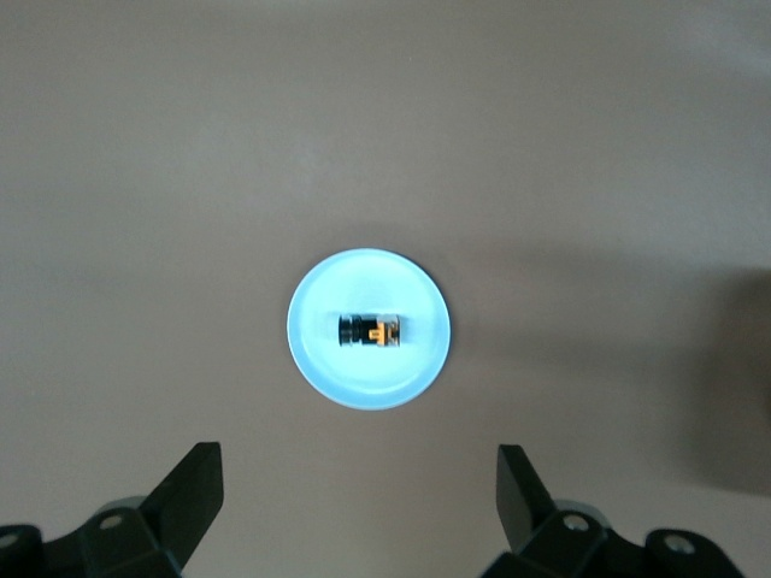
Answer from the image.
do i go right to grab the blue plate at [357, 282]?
no
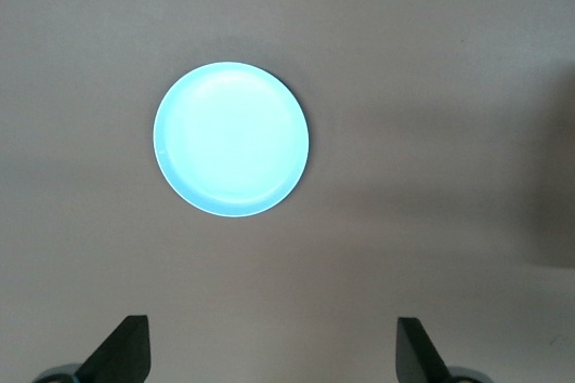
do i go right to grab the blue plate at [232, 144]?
no
